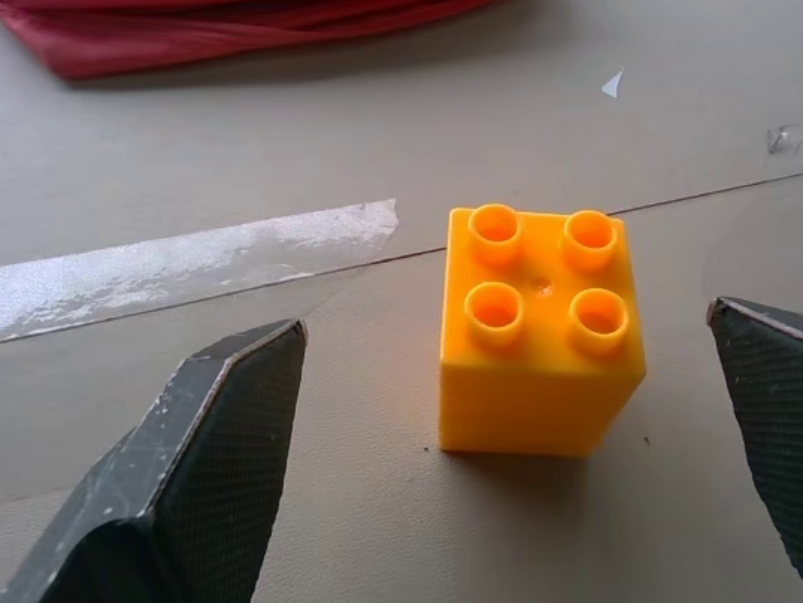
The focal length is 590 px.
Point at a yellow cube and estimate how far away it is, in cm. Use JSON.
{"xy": [539, 333], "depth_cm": 9.1}
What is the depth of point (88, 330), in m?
0.126
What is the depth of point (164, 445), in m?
0.062
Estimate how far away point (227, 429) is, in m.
0.069
